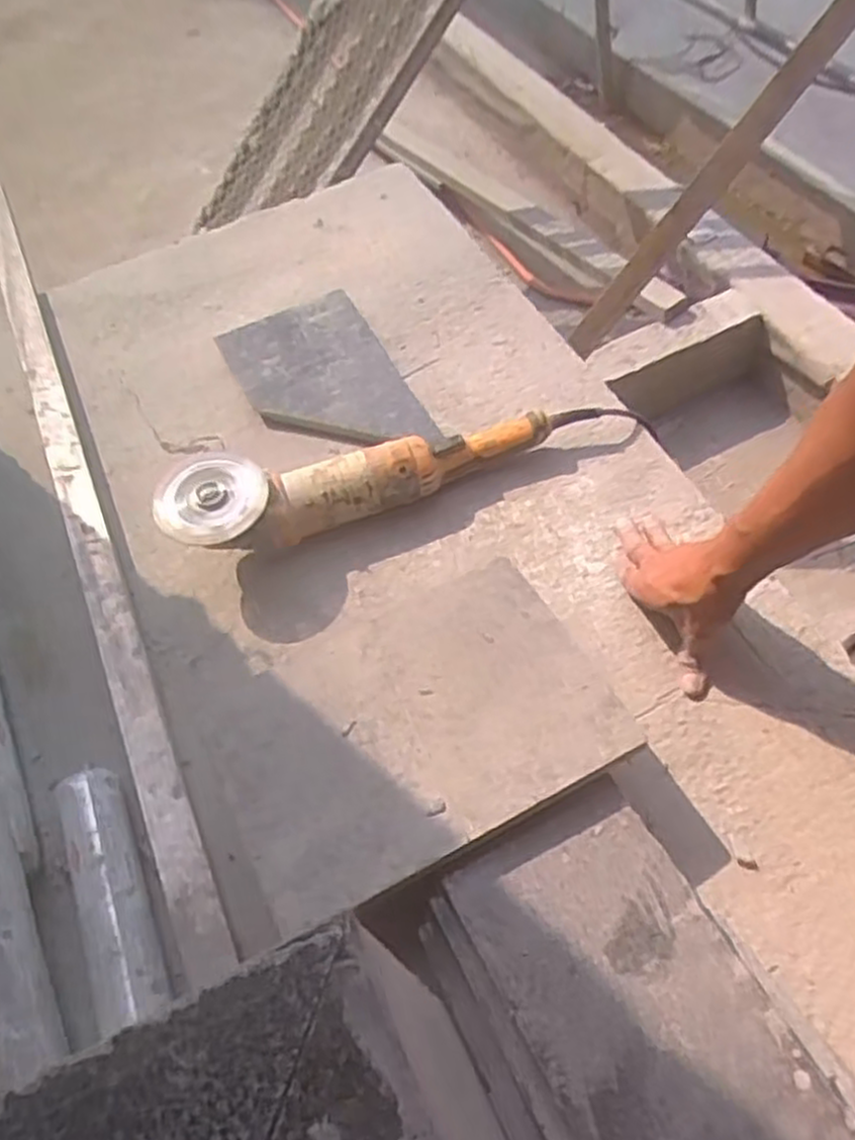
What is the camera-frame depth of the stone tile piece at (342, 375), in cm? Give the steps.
Edges: (332, 292), (434, 441)
Actual size parallel to the image plane: about 20.9 cm
Size in the image = sqrt((434 - 332)^2 + (441 - 292)^2) = 181 px
Focal length: about 800 px
Depth = focal length * actual size / size in the image = 800 * 20.9 / 181 = 92.4 cm
